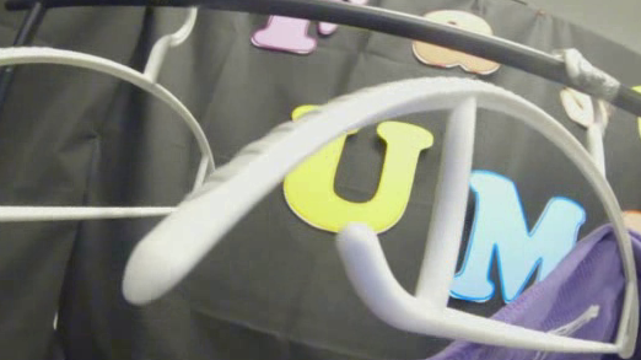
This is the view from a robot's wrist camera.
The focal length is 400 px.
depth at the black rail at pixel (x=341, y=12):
0.241 metres.
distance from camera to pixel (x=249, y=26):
1.075 metres.
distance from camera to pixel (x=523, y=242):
0.845 metres.
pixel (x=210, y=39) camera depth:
1.054 metres.
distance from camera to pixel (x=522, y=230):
0.856 metres.
